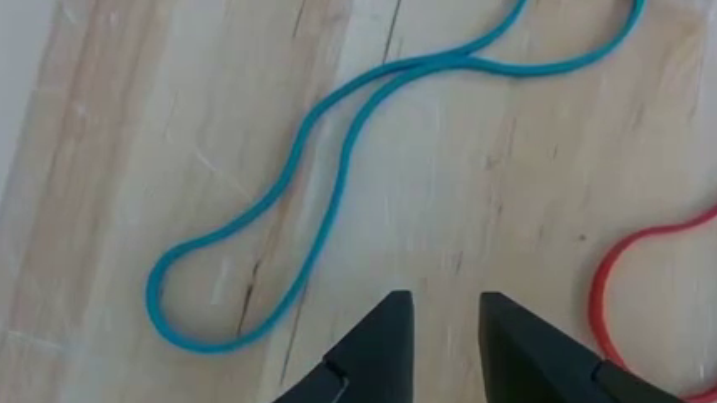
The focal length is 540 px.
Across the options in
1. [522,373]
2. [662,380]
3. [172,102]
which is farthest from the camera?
[172,102]

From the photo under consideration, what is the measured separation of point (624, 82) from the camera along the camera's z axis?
0.431 ft

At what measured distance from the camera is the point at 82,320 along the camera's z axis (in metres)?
0.130

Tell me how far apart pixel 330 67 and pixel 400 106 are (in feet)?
0.065

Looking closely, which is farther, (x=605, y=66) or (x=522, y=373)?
(x=605, y=66)

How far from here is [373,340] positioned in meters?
0.080

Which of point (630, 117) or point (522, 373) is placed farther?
point (630, 117)

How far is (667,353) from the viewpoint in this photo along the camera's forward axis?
4.67 inches

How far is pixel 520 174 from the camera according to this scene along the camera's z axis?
0.423 ft

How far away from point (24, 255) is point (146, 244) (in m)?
0.029

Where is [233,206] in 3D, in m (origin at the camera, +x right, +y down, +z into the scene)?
(-0.029, 0.001, 0.133)

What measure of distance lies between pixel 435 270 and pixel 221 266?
0.164ft

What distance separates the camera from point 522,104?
132 millimetres

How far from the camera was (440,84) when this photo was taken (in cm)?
13.5

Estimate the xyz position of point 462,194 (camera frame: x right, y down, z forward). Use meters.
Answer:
(0.025, -0.002, 0.129)

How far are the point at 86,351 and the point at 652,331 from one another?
5.16 inches

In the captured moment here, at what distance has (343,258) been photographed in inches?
5.05

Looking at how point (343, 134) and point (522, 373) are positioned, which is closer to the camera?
point (522, 373)

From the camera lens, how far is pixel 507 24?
135 millimetres

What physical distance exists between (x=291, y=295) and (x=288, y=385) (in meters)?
0.020

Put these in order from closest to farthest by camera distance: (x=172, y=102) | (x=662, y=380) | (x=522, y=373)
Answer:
(x=522, y=373) < (x=662, y=380) < (x=172, y=102)

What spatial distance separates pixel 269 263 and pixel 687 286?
0.099 metres

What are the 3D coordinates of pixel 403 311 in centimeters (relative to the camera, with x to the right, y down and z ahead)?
(0.8, 1.9, 9.3)
